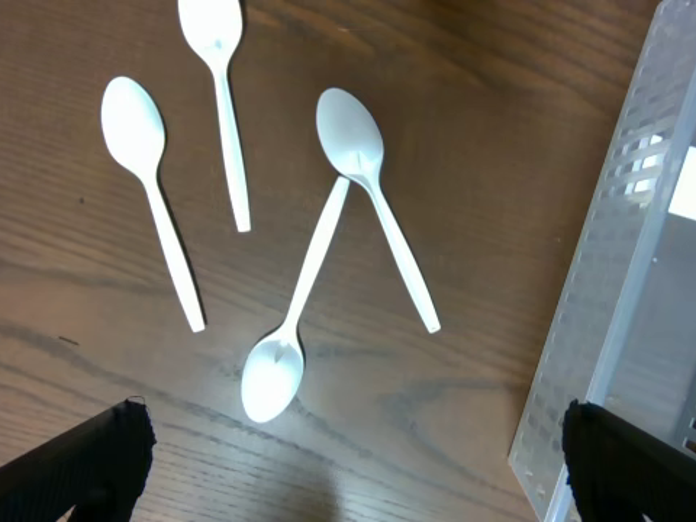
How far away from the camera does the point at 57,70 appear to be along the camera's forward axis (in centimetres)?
29.5

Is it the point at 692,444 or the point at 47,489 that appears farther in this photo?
the point at 692,444

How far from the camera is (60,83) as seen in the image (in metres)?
0.30

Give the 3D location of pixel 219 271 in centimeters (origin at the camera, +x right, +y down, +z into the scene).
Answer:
(-8.2, 0.7, 30.3)

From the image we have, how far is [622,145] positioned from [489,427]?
198 mm

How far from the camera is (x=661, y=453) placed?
0.07 m

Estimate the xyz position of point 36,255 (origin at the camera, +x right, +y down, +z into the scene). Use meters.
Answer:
(-0.199, -0.003, 0.301)

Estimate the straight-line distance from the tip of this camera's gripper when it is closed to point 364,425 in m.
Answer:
0.23

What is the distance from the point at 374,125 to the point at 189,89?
119mm

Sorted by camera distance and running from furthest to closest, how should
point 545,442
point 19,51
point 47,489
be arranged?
point 19,51 → point 545,442 → point 47,489

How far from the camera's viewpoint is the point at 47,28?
294mm

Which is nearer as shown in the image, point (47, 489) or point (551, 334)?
point (47, 489)

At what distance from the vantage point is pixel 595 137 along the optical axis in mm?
302

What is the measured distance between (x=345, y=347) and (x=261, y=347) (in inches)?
2.13

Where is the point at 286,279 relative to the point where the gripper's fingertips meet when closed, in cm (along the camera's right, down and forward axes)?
(-4.0, -2.2, 20.9)

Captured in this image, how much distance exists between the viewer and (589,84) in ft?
0.98

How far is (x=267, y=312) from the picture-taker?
12.01 inches

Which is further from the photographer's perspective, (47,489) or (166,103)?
(166,103)

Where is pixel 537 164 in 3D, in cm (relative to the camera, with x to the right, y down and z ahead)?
(12.2, -6.2, 30.2)

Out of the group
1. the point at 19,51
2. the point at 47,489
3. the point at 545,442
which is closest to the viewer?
the point at 47,489

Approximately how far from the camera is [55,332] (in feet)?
1.00

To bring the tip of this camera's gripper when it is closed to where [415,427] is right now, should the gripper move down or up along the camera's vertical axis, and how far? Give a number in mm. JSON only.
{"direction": "down", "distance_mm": 76}

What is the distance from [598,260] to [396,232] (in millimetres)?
120

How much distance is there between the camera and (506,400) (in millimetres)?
310

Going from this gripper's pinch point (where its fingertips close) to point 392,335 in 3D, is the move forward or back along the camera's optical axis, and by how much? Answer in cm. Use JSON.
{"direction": "forward", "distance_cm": 21.1}

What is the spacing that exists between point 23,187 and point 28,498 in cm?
29.8

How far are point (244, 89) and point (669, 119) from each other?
238 millimetres
